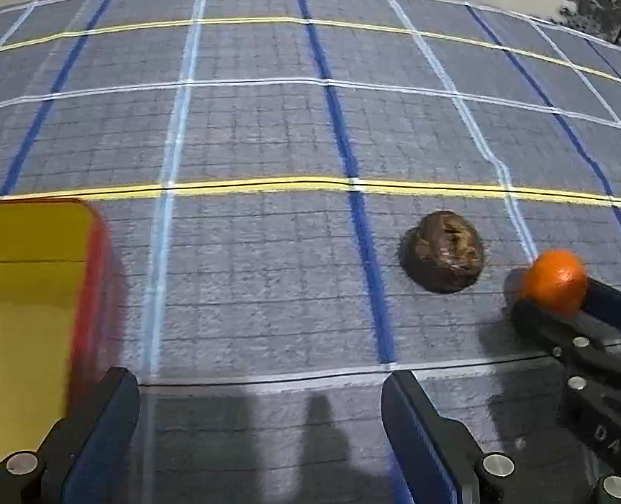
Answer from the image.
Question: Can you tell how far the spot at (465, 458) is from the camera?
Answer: 79 millimetres

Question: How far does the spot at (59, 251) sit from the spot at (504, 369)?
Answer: 218 millimetres

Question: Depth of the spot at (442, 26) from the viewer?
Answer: 403 millimetres

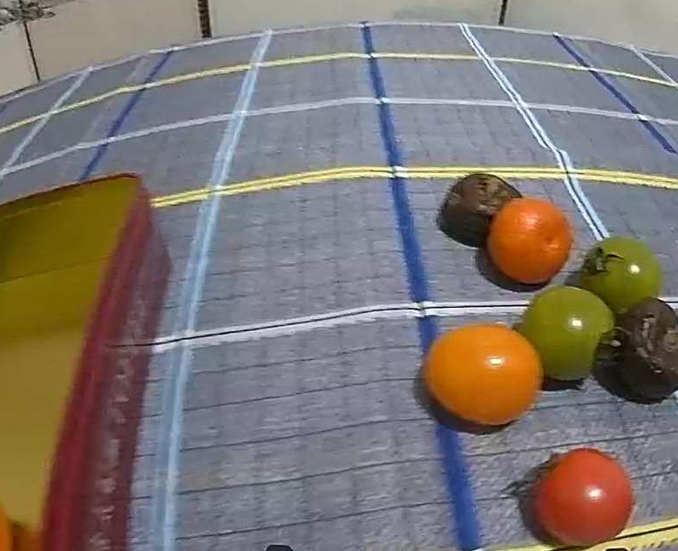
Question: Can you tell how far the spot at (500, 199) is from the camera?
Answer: 241 millimetres

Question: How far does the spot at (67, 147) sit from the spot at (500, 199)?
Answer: 333 millimetres

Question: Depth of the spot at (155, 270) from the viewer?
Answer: 232 millimetres

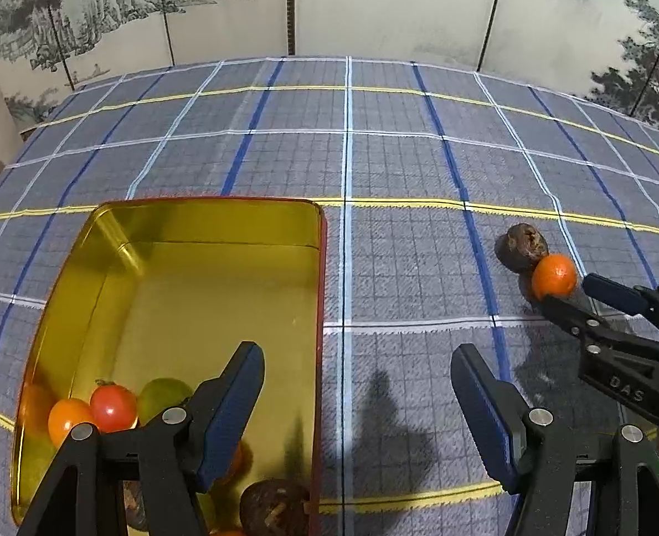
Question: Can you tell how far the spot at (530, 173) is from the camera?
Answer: 305 millimetres

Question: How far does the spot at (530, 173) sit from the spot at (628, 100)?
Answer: 767 millimetres

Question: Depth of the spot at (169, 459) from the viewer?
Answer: 60 millimetres

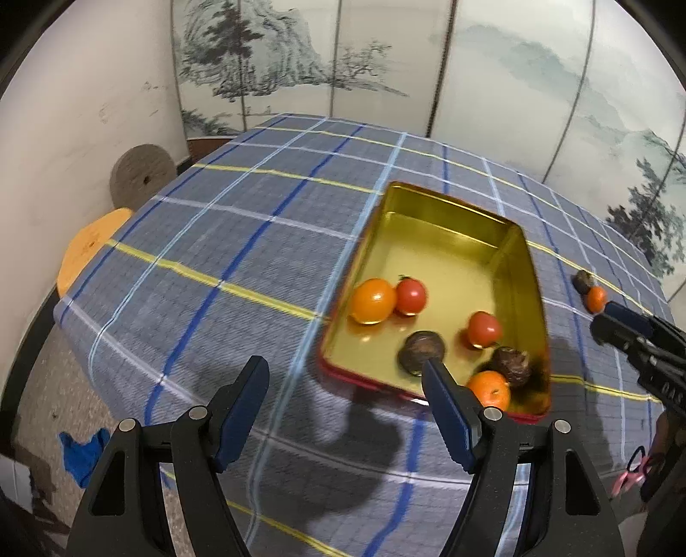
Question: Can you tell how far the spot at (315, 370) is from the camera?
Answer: 194 millimetres

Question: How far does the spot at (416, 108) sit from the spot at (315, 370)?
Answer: 961 millimetres

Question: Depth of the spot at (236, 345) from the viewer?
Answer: 201 millimetres

